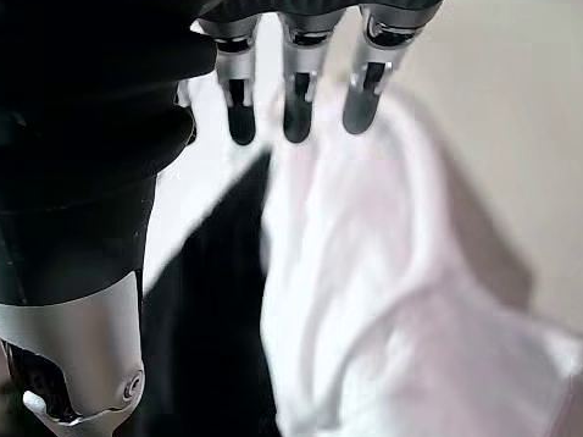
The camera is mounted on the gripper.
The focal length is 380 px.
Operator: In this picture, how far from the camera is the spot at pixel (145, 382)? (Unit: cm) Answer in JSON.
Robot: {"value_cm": 33.6}
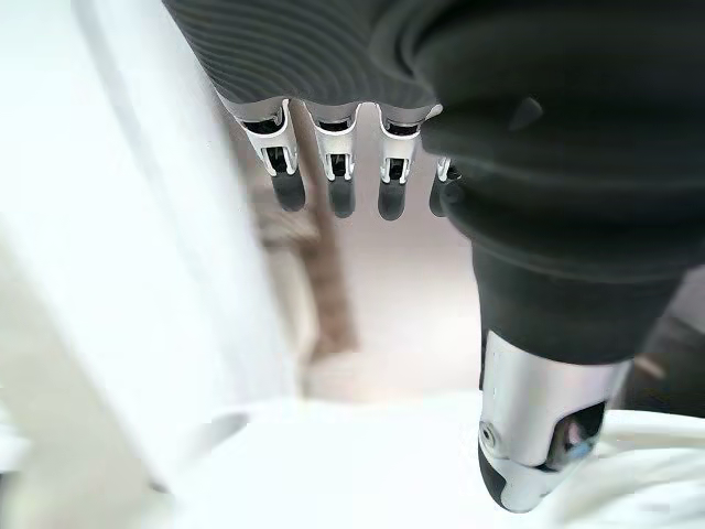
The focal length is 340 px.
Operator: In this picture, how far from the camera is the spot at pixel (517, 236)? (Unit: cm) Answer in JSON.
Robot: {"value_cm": 5.7}
